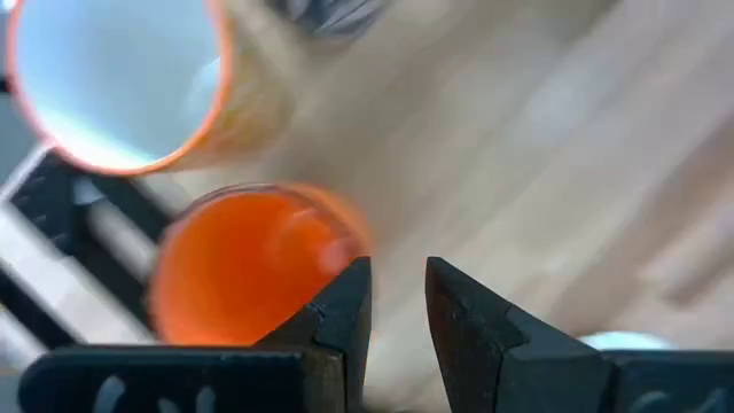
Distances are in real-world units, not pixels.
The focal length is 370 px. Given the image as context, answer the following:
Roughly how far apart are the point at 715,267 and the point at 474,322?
305mm

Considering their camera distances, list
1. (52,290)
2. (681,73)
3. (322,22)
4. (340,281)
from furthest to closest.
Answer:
(52,290) > (681,73) > (322,22) > (340,281)

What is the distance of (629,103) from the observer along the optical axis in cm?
26.1

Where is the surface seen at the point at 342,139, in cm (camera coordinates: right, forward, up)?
(-2.0, 27.2, 5.1)

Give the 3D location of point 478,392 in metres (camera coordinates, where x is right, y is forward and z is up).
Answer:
(0.020, 0.068, -0.034)

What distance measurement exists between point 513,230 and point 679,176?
4.81 inches

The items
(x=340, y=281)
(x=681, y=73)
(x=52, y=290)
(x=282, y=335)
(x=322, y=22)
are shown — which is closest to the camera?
(x=282, y=335)

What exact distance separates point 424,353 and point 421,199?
0.120 m

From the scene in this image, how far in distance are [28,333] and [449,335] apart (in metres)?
0.382

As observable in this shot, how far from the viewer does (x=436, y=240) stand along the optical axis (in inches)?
10.98

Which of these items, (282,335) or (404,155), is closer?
(282,335)

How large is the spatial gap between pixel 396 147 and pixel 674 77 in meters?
0.200

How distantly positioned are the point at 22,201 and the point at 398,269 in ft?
0.950

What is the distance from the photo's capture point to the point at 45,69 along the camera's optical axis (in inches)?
4.92

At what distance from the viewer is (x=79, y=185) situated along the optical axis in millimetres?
276

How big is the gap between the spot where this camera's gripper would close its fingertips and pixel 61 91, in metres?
0.134

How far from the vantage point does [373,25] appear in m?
0.231

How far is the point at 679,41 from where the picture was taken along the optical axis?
255 millimetres

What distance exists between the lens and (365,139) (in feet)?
0.894

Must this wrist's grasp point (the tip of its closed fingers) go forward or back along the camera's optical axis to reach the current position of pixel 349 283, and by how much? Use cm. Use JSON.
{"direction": "back", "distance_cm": 2.5}

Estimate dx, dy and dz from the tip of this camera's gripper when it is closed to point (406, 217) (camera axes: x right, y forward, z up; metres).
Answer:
(0.018, 0.170, 0.013)

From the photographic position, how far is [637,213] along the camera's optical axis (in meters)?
0.267

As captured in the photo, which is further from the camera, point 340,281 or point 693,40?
point 693,40

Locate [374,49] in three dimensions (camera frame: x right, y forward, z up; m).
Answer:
(0.003, 0.240, 0.103)

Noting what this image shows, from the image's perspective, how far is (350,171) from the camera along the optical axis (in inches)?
10.88

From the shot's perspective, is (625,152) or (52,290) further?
(52,290)

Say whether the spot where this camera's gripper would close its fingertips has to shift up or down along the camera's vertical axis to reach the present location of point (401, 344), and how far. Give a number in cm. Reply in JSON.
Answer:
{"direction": "down", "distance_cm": 8.6}
